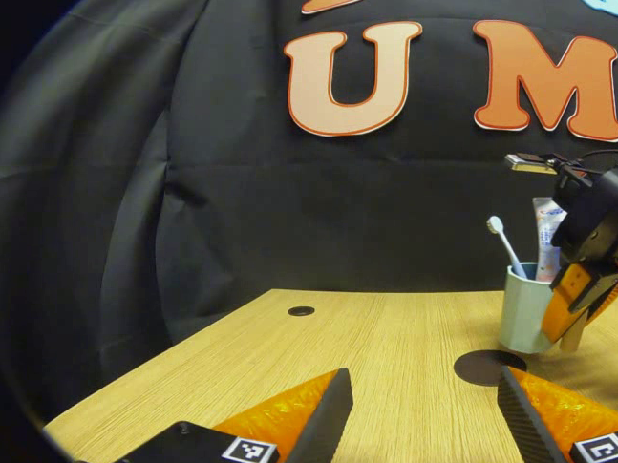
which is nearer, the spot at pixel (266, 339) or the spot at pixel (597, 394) the spot at pixel (597, 394)
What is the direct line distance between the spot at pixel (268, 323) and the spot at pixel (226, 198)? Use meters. 0.371 meters
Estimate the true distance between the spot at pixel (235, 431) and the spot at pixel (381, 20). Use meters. 0.823 meters
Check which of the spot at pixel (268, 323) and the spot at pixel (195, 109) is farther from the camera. the spot at pixel (195, 109)
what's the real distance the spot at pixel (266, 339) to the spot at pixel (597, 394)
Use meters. 0.513 meters
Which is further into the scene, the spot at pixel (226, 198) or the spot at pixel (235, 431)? the spot at pixel (226, 198)
